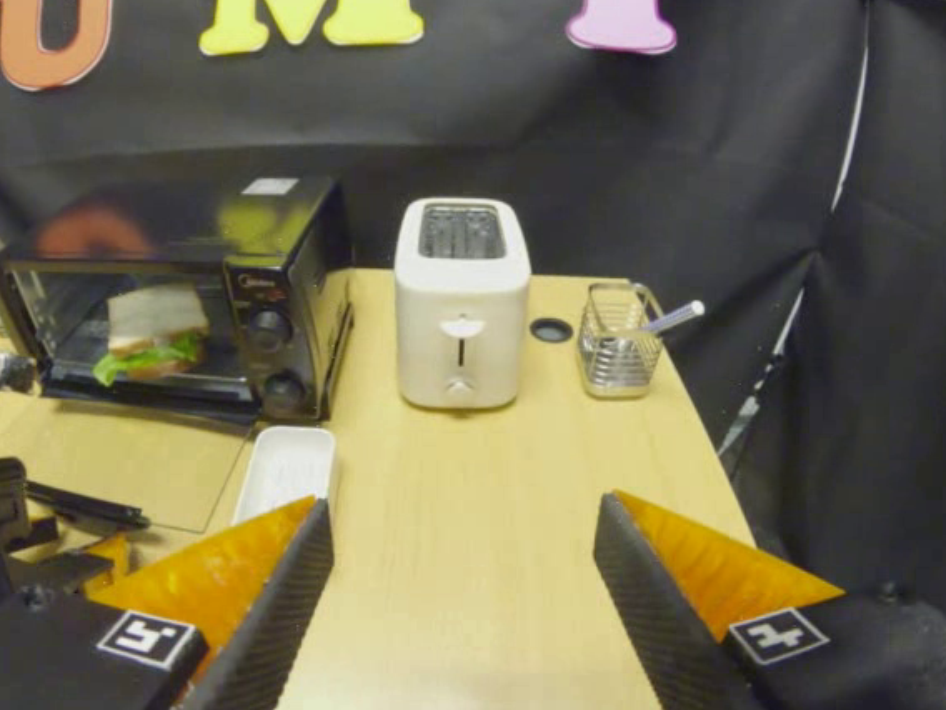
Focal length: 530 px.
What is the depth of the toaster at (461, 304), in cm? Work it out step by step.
Real size ≈ 11.7 cm
Endpoints: (395, 304), (525, 304)
Size in the image = 525 - 395 = 130 px
Depth = focal length × real size / size in the image = 530 × 11.7 / 130 = 47.7 cm
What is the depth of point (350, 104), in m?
0.766
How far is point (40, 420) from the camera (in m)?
0.474
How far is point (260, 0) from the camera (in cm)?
68.6
